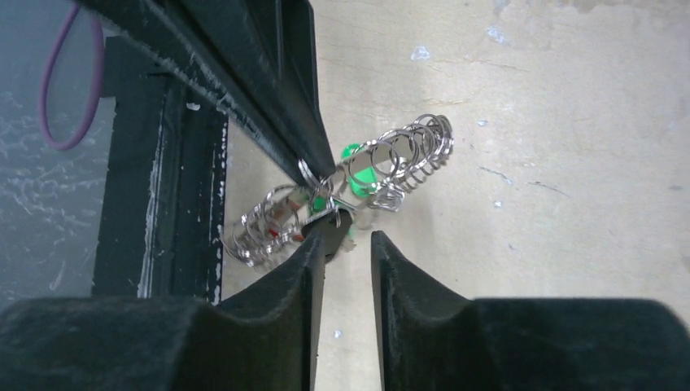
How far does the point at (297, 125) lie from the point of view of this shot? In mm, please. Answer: 122 millimetres.
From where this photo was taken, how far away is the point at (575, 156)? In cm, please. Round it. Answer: 29 centimetres.
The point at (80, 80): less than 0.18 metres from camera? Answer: No.
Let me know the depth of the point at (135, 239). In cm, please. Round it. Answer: 30 centimetres.
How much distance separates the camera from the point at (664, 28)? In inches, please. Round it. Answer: 12 inches.
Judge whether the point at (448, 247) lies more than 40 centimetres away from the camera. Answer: No.
